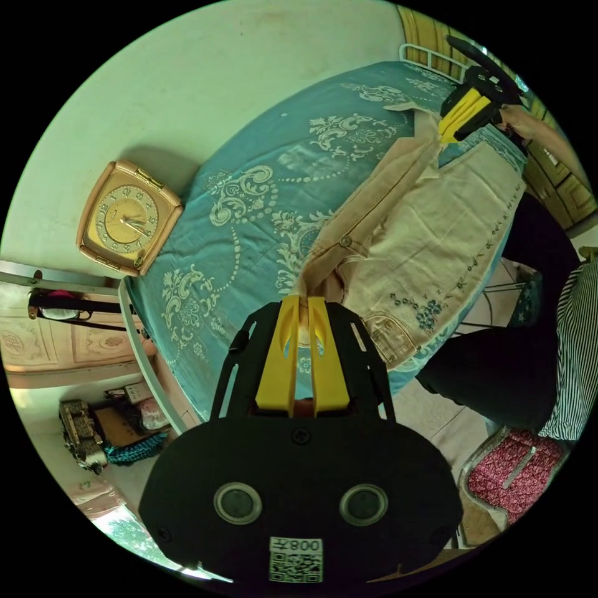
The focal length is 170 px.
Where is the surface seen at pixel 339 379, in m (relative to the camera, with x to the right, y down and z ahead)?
(0.016, 0.032, 0.070)

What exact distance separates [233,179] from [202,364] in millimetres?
625

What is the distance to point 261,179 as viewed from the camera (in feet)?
1.509

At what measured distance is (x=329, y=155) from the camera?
0.407 metres

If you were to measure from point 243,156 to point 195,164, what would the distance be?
0.869 feet

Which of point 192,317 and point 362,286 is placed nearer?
point 362,286

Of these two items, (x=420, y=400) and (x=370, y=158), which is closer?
(x=370, y=158)

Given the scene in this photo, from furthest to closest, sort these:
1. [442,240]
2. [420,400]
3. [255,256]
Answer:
[420,400]
[255,256]
[442,240]

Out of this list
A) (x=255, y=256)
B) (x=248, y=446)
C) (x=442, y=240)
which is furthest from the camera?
(x=255, y=256)

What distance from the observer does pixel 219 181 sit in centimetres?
50.3

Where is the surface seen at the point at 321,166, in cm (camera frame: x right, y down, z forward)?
(5.5, -40.0, 41.3)

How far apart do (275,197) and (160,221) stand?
19.62 inches

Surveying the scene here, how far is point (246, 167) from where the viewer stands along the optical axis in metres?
0.476

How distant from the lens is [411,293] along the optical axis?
335mm

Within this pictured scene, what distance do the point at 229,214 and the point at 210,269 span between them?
0.183 metres

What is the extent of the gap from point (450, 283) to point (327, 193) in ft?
1.227

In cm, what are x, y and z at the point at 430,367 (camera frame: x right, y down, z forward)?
(30.9, 15.0, 33.8)

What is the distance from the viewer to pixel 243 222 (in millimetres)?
468

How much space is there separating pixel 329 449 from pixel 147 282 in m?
0.894

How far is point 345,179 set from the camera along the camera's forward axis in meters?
0.390

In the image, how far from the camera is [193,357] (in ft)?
1.644

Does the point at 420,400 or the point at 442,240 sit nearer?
the point at 442,240

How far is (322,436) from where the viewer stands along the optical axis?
0.154ft
